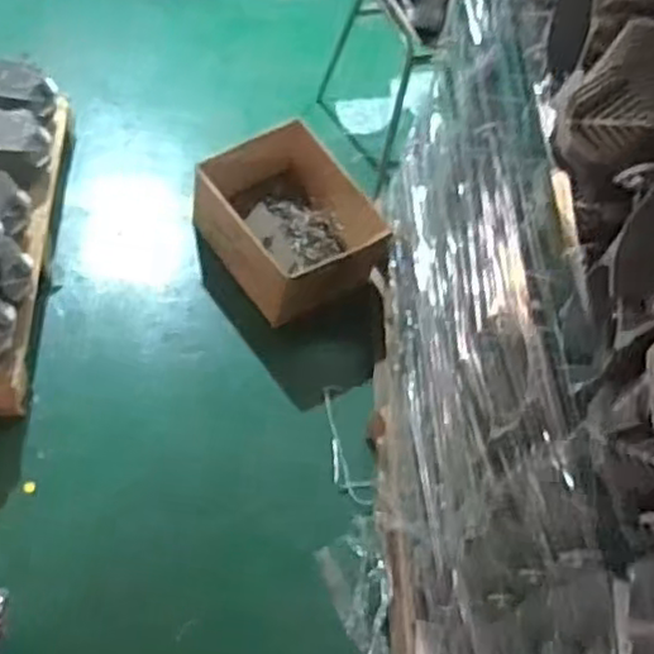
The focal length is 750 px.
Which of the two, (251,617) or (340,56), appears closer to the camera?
(251,617)

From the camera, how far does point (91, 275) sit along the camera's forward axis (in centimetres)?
178.2

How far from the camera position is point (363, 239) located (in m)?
1.872

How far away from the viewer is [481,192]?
105.3cm

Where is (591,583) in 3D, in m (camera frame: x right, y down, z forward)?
(0.249, 0.251, 0.751)

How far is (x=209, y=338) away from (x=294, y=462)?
0.359 metres

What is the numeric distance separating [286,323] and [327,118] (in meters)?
0.716

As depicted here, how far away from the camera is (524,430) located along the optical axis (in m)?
0.863

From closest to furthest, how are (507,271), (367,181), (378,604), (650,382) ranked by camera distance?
(650,382)
(507,271)
(378,604)
(367,181)

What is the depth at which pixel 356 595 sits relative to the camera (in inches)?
58.20

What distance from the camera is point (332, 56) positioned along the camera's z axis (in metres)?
2.219

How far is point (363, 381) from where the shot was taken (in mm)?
1800

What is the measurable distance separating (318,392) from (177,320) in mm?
374

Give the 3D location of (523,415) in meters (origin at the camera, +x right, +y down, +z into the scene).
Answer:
(0.207, 0.102, 0.867)

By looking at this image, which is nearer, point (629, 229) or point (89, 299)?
point (629, 229)

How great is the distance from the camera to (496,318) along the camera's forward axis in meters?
0.935

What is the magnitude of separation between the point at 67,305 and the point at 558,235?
1.189 m

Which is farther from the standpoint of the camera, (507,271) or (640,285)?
(507,271)

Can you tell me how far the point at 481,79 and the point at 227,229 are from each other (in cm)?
84.0

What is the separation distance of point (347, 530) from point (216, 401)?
425mm

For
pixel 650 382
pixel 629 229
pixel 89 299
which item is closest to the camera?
pixel 650 382

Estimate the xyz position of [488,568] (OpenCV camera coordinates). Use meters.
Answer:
(0.202, 0.312, 0.974)

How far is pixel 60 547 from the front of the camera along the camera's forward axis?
153.9 centimetres
